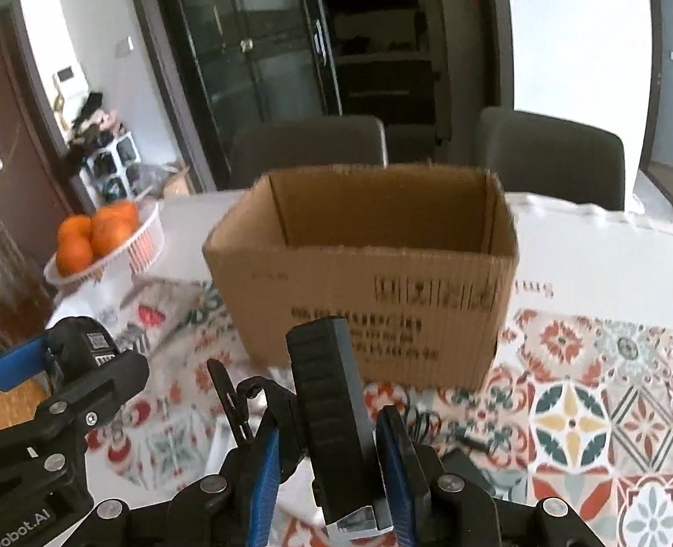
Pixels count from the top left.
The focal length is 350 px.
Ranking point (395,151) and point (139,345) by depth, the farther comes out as point (395,151).
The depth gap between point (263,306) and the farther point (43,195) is 1214 mm.
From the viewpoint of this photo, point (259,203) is 354 mm away.
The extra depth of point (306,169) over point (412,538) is 297 mm.
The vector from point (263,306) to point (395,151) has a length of 2665 mm.
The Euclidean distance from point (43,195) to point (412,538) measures 2294 mm.
